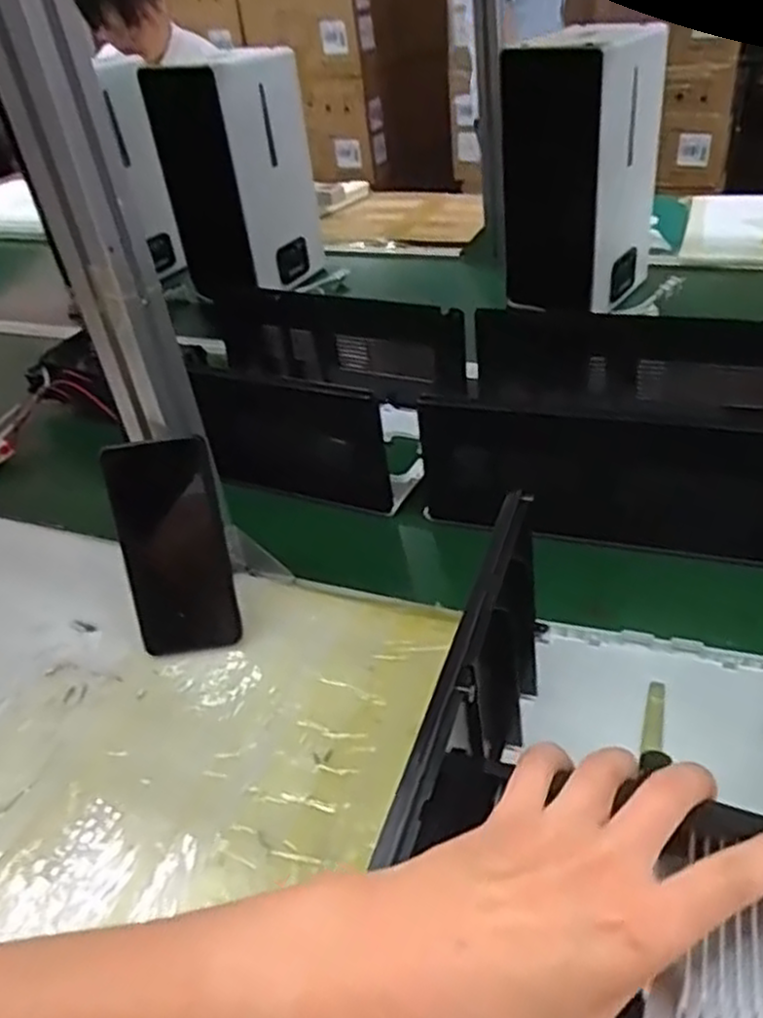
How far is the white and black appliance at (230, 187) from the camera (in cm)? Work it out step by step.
Opposite edges: (224, 51), (272, 290)
Physical size parallel to the image plane: about 37.3 cm
Apparent size = sqrt((272 - 224)^2 + (290 - 51)^2) = 244 px
Focal length: about 750 px
Distance from the camera = focal length * physical size / apparent size = 750 * 37.3 / 244 = 114.7 cm
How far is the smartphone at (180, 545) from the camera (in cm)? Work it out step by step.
Opposite edges: (149, 442), (197, 651)
Physical size parallel to the image plane: about 16.5 cm
Apparent size = sqrt((197 - 149)^2 + (651 - 442)^2) = 214 px
Distance from the camera = focal length * physical size / apparent size = 750 * 16.5 / 214 = 57.8 cm
